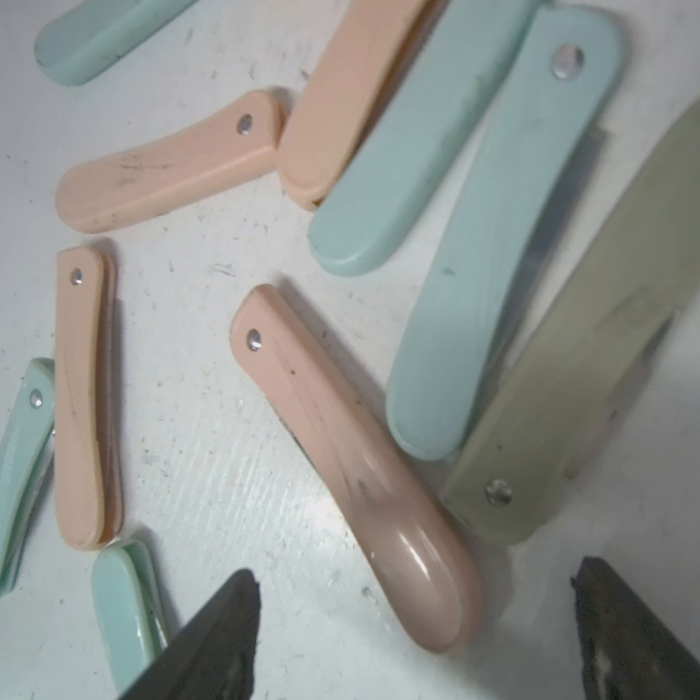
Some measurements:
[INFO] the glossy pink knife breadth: 0.020 m.
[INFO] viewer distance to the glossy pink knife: 0.106 m.
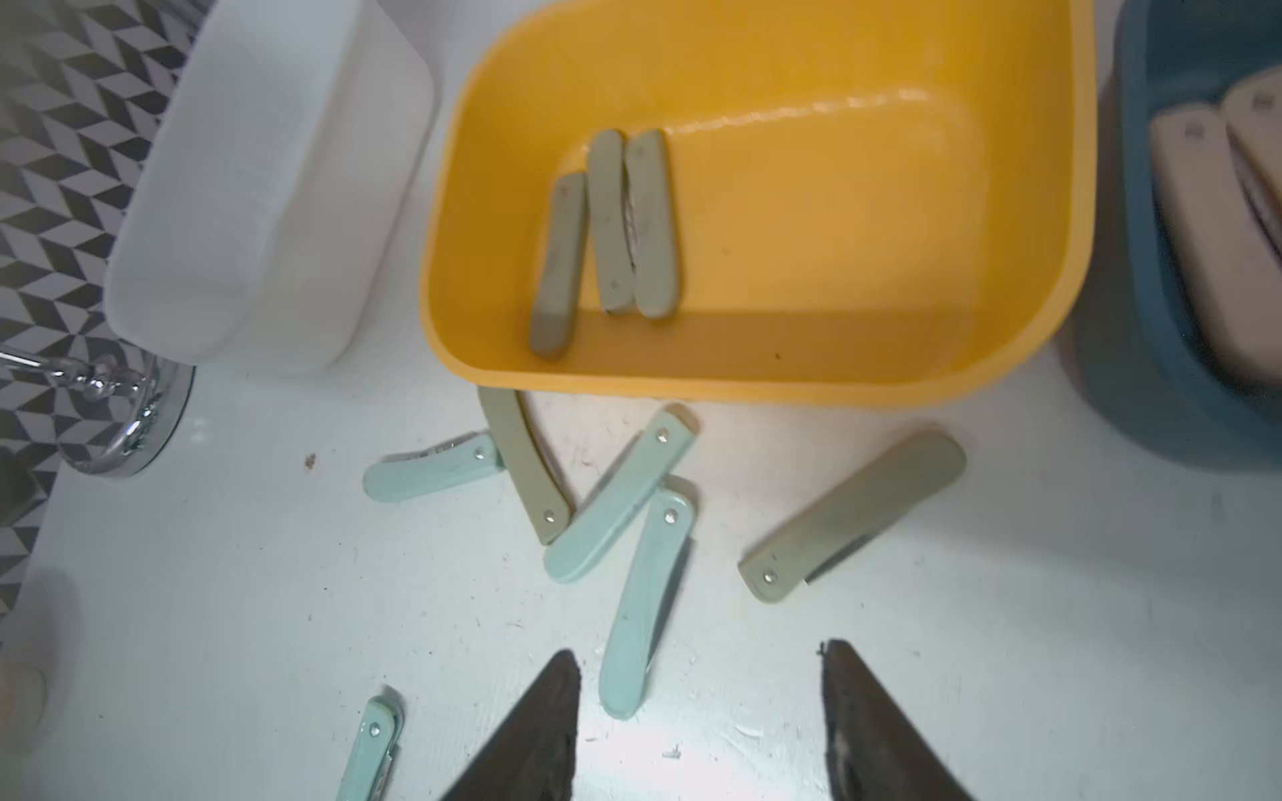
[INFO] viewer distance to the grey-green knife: 0.183 m.
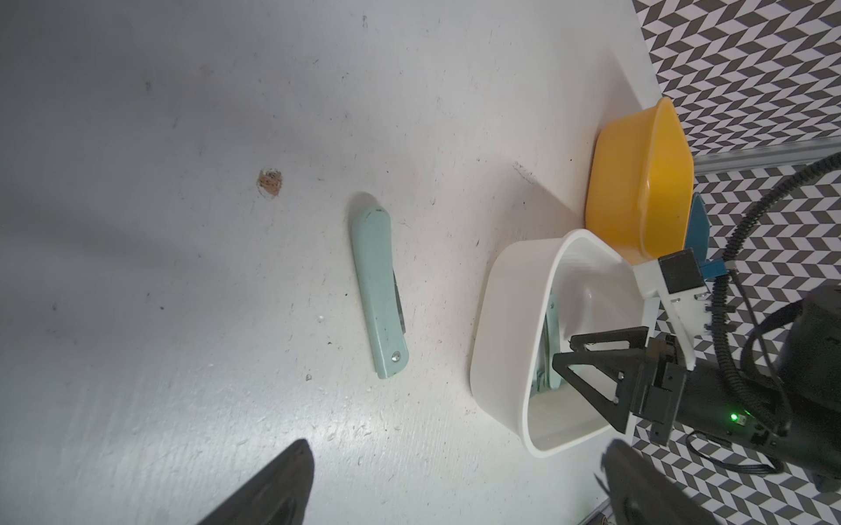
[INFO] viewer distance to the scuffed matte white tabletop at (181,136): 0.119 m.
